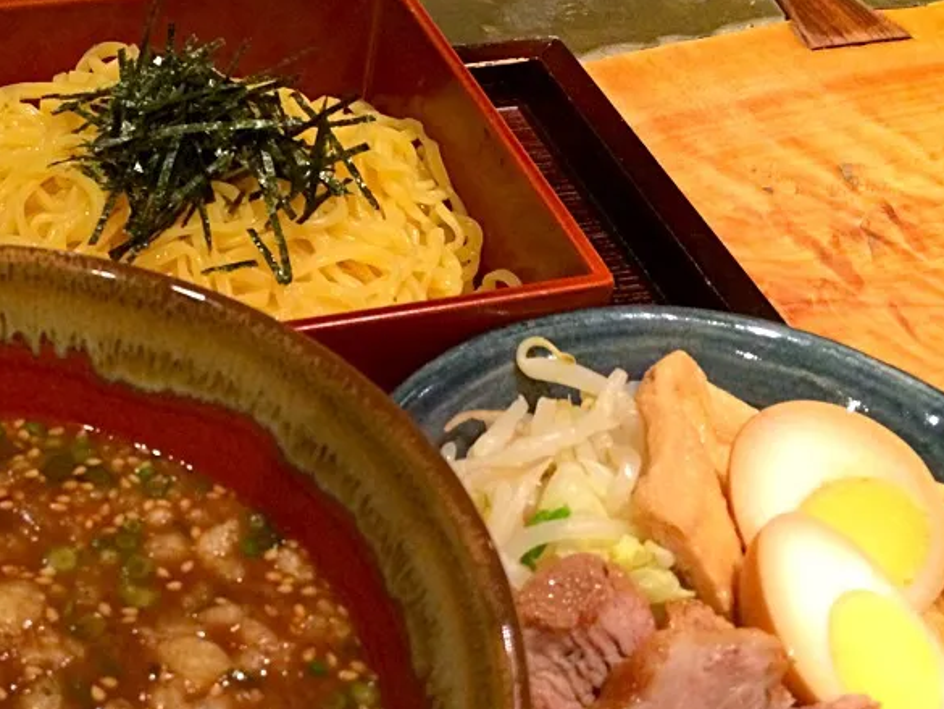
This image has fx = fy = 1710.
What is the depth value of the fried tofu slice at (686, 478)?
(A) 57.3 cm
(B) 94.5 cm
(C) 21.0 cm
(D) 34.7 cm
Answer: (D)
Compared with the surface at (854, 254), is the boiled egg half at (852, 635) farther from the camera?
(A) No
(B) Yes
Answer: (A)
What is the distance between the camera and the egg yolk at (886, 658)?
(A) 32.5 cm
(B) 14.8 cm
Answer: (A)
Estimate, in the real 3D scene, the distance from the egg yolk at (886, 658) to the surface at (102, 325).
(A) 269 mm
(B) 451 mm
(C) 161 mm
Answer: (C)
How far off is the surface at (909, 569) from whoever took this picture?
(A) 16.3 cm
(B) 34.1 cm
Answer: (B)
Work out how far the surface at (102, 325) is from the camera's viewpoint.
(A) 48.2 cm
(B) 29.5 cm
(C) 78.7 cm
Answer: (B)
